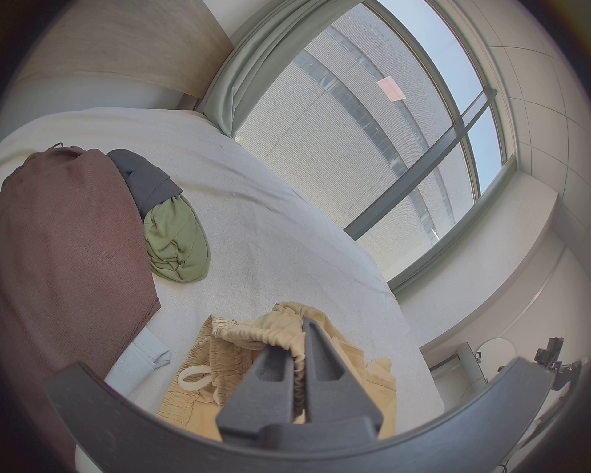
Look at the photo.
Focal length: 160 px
measured depth of the point at (201, 106) = 0.72 meters
the point at (282, 291) camera range = 0.32 meters
the point at (307, 151) camera range = 1.12 meters
nearest to cam (the point at (173, 155)|the point at (281, 146)) = the point at (173, 155)
the point at (229, 148) range from camera = 0.71 meters
distance from the point at (173, 155) to the point at (363, 191) = 1.40 meters
estimated depth of the point at (363, 191) = 1.35 meters
